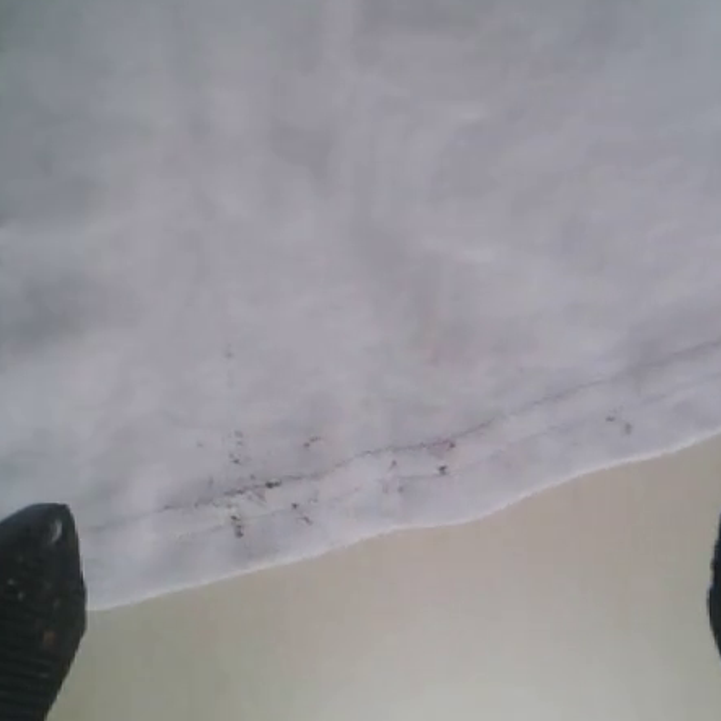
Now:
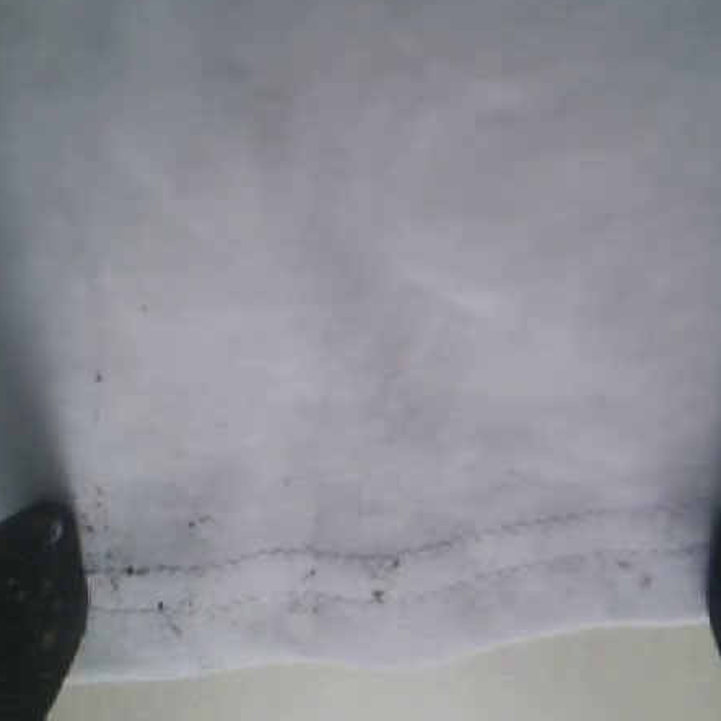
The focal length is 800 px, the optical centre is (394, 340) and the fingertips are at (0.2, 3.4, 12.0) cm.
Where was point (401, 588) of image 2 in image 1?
[458, 462]
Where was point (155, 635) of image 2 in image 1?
[294, 527]
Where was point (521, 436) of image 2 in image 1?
[527, 342]
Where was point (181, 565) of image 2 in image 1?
[304, 474]
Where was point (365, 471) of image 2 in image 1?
[420, 386]
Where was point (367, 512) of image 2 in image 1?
[426, 413]
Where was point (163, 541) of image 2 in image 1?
[288, 460]
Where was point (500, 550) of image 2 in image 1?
[523, 424]
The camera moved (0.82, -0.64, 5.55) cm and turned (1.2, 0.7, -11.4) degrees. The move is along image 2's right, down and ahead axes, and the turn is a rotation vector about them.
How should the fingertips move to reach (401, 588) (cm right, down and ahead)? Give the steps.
In image 1: (458, 462)
Lens distortion: small
Without the rotation = (458, 462) rotated by (-1.2, -0.7, 11.4) degrees = (421, 488)
Shift in y = 488 - 588 = -100 px
Pixels from centre = 488 - 340 = 148 px
Depth = (focal length * move down - pixels from centre * move ahead) / shift = (800 * (-0.64) - 148 * 5.55) / (-100) = (-512 - 821.4) / (-100) = -1333.4 / (-100) = 13.3 cm
Right of the camera = (x - centre x) * depth / focal length = (401 - 394) * 13.3 / 800 = 0.1 cm
Down from the camera = (y - centre y) * depth / focal length = (588 - 340) * 13.3 / 800 = 4.1 cm
From the fingertips = (right, down, depth) - fingertips = (0.1, 4.1, 13.3) - (0.2, 3.4, 12.0) = (-0.1, 0.7, 1.3) cm
Between the fingers? maybe
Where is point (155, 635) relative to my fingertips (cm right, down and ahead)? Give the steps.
In image 1: (294, 527)
Lens distortion: small
Without the rotation = (294, 527) rotated by (-1.2, -0.7, 11.4) degrees = (247, 520)
Shift in y = 520 - 635 = -115 px
Pixels from centre = 520 - 340 = 180 px
Depth = (focal length * move down - pixels from centre * move ahead) / shift = (800 * (-0.64) - 180 * 5.55) / (-115) = (-512 - 999) / (-115) = -1511 / (-115) = 13.1 cm
Right of the camera = (x - centre x) * depth / focal length = (155 - 394) * 13.1 / 800 = -3.9 cm
Down from the camera = (y - centre y) * depth / focal length = (635 - 340) * 13.1 / 800 = 4.8 cm
From the fingertips = (right, down, depth) - fingertips = (-3.9, 4.8, 13.1) - (0.2, 3.4, 12.0) = (-4.1, 1.4, 1.1) cm
Between the fingers? no
